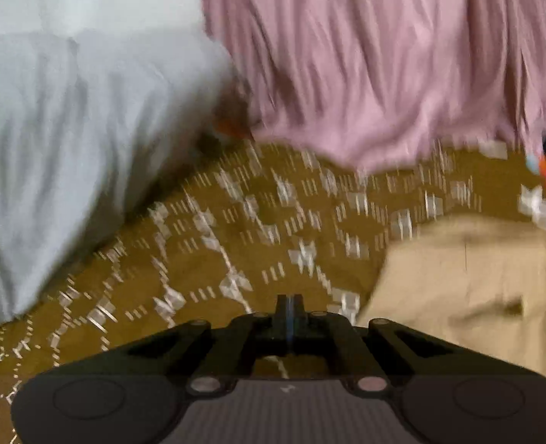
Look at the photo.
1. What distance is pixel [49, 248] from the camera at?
approximately 27.7 centimeters
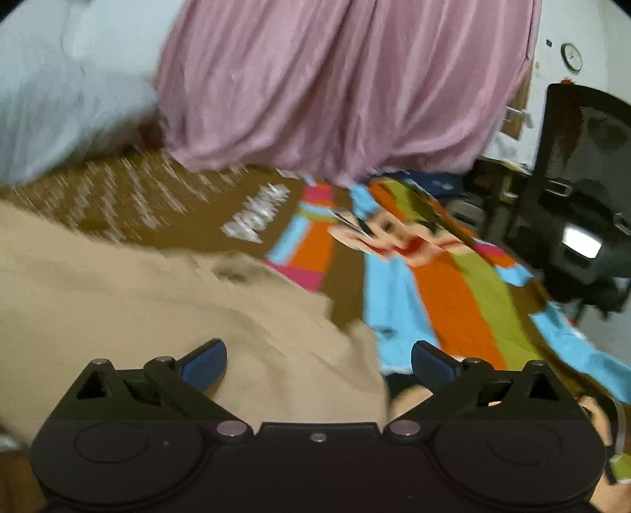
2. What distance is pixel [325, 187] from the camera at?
approximately 97.8 centimeters
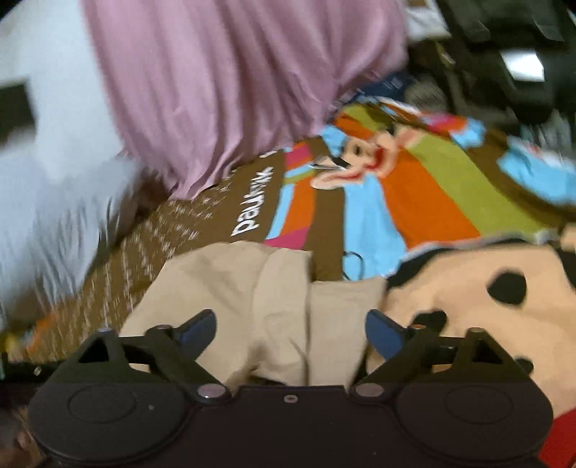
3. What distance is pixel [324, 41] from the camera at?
approximately 98.4 centimeters
